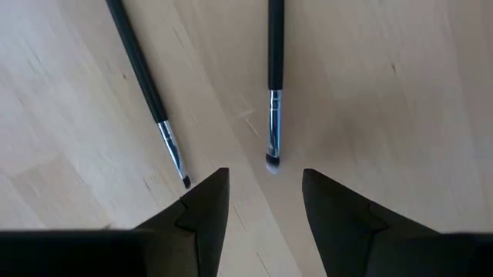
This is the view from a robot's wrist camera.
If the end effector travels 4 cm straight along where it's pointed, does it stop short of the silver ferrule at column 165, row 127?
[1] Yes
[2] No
[2] No
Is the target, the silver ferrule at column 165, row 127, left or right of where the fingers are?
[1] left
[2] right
[1] left
